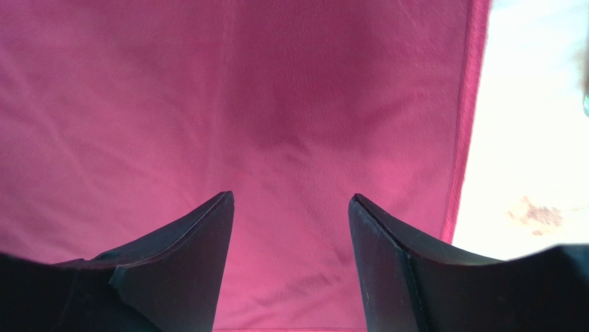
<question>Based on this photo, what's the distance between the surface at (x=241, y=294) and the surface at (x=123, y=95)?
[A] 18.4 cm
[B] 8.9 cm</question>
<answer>A</answer>
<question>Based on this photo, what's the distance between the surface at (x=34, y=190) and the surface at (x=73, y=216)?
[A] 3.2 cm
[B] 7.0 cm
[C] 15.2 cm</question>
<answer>A</answer>
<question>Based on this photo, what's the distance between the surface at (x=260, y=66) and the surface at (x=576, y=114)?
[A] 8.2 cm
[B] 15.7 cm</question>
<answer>B</answer>
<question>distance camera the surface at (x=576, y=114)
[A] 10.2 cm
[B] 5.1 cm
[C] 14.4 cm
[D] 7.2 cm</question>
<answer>C</answer>
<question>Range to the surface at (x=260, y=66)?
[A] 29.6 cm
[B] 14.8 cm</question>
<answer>B</answer>
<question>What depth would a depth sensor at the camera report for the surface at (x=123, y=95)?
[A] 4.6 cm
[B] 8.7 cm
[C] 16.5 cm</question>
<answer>C</answer>
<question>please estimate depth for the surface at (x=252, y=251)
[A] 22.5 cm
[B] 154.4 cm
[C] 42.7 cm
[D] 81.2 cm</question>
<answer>A</answer>
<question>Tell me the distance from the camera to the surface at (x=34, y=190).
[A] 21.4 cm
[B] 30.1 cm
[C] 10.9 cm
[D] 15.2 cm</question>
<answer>A</answer>
